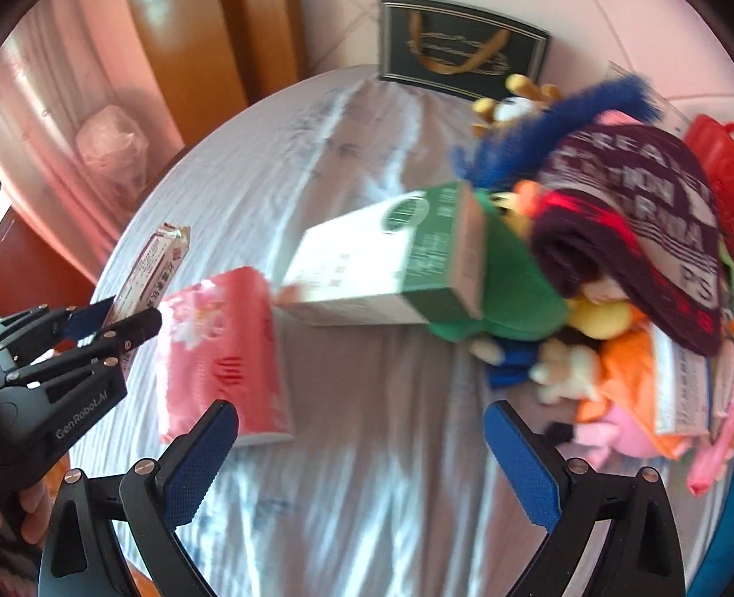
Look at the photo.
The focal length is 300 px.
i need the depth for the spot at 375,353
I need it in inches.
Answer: 8.5in
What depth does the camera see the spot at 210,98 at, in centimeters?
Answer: 52.0cm
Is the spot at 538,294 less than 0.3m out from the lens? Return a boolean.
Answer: true
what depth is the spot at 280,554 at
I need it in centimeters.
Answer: 14.7cm
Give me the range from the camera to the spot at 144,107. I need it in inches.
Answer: 27.4in
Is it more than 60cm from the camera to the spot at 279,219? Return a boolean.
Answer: false
